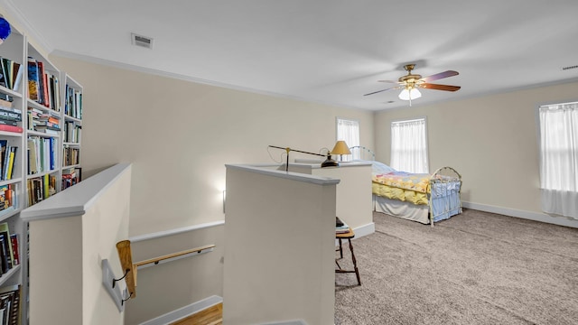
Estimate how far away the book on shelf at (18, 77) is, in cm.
130.9
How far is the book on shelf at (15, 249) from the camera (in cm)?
129.7
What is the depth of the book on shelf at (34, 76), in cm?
154.5
